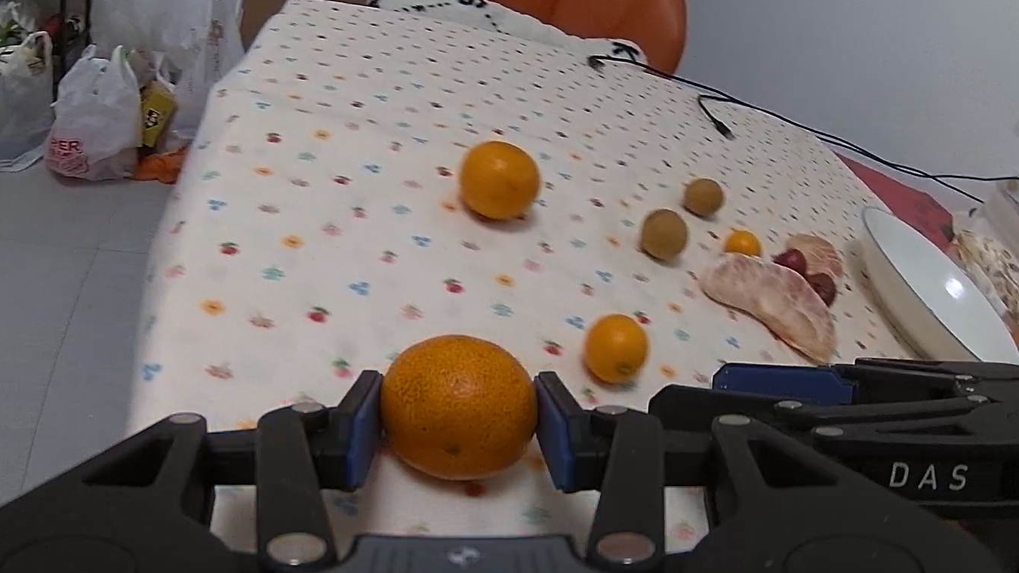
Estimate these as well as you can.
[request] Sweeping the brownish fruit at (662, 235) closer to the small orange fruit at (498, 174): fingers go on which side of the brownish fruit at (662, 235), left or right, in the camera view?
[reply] right
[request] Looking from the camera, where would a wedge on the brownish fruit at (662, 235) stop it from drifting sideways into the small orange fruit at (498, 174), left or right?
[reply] left
